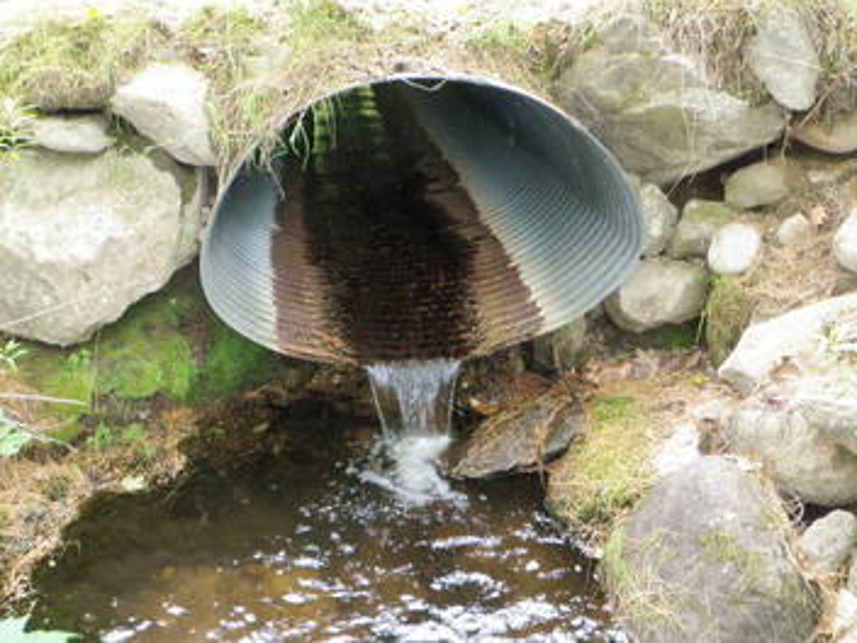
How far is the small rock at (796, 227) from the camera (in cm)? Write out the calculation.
Edges: (777, 239), (809, 218)
Actual size ≈ 15.1 cm
Size in the image = √((809 − 777)² + (239 − 218)²) = 38 px
Focal length ≈ 790 px
Depth = focal length × actual size ÷ size in the image = 790 × 15.1 ÷ 38 = 313.9 cm
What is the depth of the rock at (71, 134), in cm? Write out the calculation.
Edges: (28, 139), (113, 139)
Actual size ≈ 29.7 cm
Size in the image = 113 − 28 = 85 px
Depth = focal length × actual size ÷ size in the image = 790 × 29.7 ÷ 85 = 276.0 cm
